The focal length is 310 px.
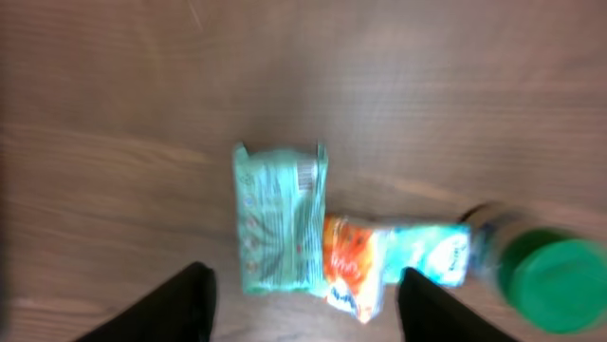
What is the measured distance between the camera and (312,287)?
25.0 cm

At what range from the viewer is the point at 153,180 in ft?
0.887

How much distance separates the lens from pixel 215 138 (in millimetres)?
264

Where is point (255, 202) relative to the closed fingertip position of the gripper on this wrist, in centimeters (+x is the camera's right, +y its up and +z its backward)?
(-3.9, 0.9, -15.4)

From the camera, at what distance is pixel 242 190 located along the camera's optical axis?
0.248 meters

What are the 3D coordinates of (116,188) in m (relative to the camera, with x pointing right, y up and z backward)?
(-0.168, -0.015, -0.272)

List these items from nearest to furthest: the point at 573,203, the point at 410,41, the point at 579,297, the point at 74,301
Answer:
the point at 579,297
the point at 410,41
the point at 573,203
the point at 74,301

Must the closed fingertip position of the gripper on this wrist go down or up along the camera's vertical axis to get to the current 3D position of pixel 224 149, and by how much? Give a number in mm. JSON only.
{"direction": "up", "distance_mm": 53}

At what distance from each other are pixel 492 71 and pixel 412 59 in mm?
68

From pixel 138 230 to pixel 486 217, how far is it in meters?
0.303

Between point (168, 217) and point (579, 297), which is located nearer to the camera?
point (579, 297)

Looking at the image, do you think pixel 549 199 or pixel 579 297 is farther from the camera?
pixel 549 199

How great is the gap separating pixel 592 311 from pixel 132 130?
14.18 inches

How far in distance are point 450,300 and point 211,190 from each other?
0.232 meters

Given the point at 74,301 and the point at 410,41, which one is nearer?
the point at 410,41

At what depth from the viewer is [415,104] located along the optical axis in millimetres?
258

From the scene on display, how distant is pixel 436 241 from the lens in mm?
248

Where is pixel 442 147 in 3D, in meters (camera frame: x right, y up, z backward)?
(0.118, 0.021, -0.263)

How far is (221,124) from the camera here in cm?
26.2

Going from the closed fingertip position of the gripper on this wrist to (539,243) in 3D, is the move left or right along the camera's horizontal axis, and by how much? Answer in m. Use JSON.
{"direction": "right", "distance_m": 0.152}

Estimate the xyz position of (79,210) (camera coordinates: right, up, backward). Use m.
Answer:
(-0.204, -0.035, -0.276)

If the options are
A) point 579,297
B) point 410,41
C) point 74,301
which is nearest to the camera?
point 579,297

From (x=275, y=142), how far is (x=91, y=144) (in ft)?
0.528

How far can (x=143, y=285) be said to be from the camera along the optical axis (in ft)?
0.940

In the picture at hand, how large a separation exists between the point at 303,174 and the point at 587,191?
0.825 feet

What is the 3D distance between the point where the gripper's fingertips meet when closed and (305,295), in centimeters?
20.8

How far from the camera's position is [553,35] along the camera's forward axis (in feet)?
0.814
